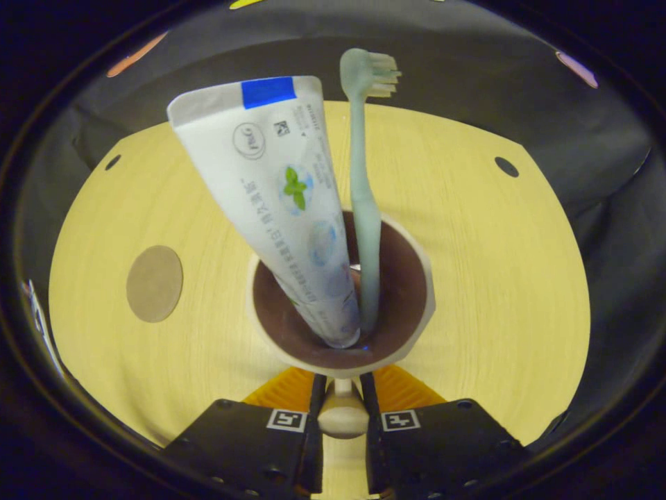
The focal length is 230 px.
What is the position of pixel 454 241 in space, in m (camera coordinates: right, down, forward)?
(0.132, -0.012, 0.216)

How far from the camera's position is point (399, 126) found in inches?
11.89

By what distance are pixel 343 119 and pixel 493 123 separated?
319 mm

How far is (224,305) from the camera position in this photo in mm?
182

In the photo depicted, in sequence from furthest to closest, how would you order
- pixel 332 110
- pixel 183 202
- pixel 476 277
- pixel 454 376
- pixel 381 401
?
pixel 332 110 → pixel 183 202 → pixel 476 277 → pixel 454 376 → pixel 381 401

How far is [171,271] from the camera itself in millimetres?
192

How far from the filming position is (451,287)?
19.5 cm

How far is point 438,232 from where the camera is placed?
0.219 metres

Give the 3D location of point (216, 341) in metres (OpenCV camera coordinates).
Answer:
(-0.109, 0.094, 0.169)

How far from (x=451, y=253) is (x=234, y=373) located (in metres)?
0.255

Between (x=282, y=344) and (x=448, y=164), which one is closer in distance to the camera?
(x=282, y=344)

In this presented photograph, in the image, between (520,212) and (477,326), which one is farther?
(520,212)

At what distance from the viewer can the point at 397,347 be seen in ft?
0.246

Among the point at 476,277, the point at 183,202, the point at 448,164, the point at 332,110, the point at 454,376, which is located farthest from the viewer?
the point at 332,110

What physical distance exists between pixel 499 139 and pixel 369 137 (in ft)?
1.053

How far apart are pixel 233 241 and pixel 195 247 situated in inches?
1.89

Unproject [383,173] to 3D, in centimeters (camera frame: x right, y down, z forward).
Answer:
(6.1, -10.6, 25.3)

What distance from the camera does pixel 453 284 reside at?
0.196 metres

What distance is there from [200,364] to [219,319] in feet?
0.198

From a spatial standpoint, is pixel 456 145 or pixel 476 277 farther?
pixel 456 145

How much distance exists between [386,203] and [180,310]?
0.256 metres

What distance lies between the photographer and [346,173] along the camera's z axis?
0.252 m

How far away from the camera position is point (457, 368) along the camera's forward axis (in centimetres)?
16.0
